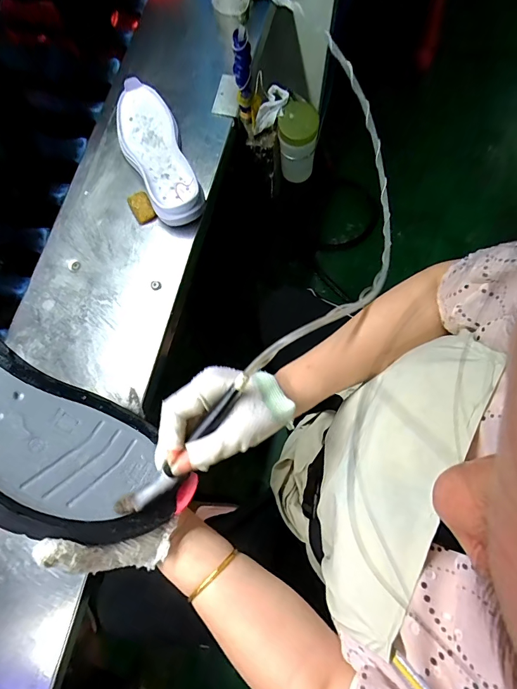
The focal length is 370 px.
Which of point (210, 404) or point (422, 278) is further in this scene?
point (422, 278)

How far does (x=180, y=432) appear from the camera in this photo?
1.009ft

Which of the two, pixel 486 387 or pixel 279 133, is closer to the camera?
pixel 486 387

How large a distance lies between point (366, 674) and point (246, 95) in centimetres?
72.4

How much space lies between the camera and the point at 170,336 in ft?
1.909

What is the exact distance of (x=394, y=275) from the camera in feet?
4.628

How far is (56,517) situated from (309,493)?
0.258 m

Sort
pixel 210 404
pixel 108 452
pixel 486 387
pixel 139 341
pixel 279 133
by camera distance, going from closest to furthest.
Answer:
pixel 486 387 < pixel 210 404 < pixel 108 452 < pixel 139 341 < pixel 279 133

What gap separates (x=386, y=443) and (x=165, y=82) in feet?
2.400

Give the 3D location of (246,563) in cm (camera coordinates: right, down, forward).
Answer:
(-1.2, 21.5, 36.4)

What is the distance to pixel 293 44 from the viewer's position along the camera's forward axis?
0.906 metres

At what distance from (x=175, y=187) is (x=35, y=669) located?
685 mm

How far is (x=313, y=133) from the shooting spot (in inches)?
27.46

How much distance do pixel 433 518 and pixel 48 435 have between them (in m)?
0.312

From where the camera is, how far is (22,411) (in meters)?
0.326

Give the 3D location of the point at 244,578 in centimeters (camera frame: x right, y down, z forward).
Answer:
(-1.3, 21.9, 34.8)

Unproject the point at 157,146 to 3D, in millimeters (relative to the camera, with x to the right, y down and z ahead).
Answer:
(-167, -327, 614)

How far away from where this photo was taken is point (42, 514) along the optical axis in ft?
0.958

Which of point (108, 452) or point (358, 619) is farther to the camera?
point (108, 452)

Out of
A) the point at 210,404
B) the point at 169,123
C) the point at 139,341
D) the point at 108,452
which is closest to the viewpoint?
the point at 210,404

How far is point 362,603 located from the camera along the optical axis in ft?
0.823

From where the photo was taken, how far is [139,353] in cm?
55.5

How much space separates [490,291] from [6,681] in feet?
2.307
